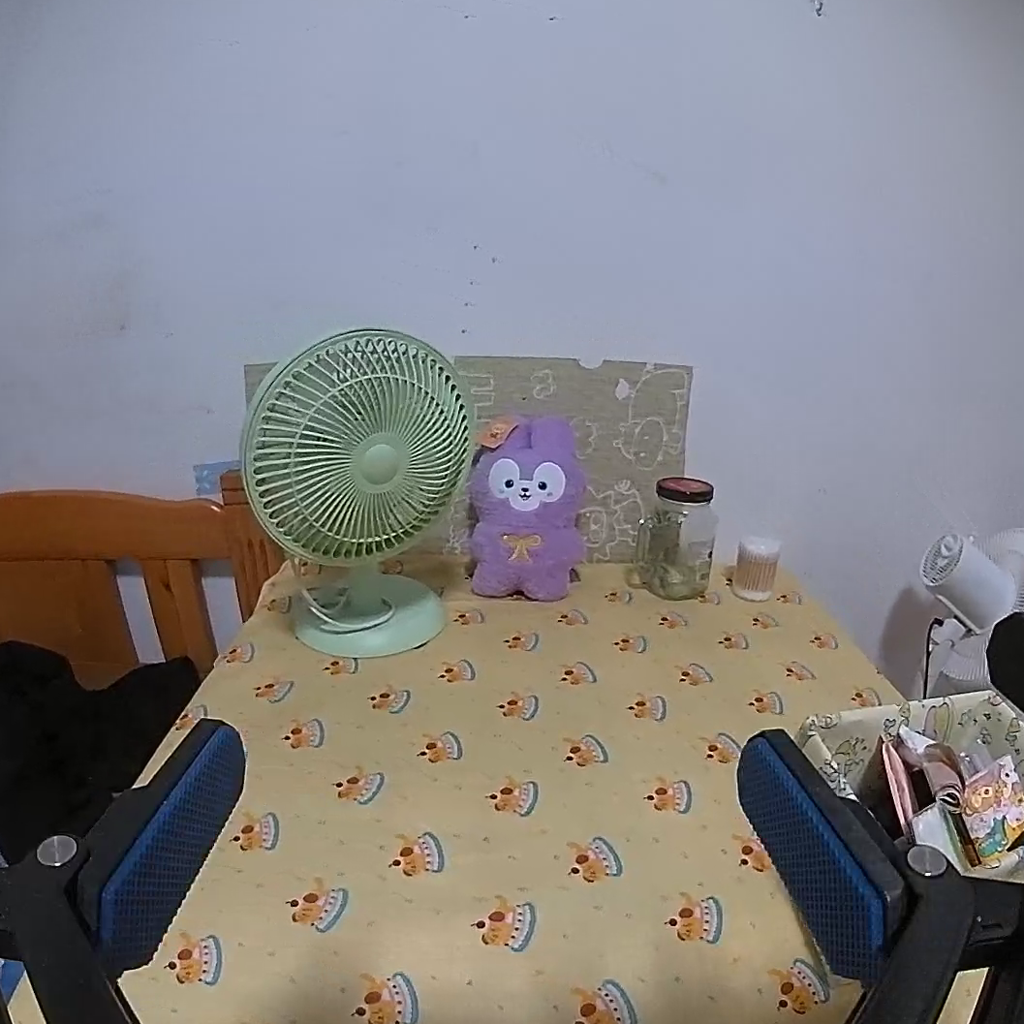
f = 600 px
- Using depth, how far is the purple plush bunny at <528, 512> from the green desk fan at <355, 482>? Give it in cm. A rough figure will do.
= 26
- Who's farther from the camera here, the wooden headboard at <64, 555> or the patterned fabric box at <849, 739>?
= wooden headboard
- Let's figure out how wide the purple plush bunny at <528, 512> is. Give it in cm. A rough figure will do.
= 13
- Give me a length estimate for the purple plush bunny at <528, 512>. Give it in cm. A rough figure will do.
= 23
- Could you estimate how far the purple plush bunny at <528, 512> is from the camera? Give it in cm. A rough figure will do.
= 70
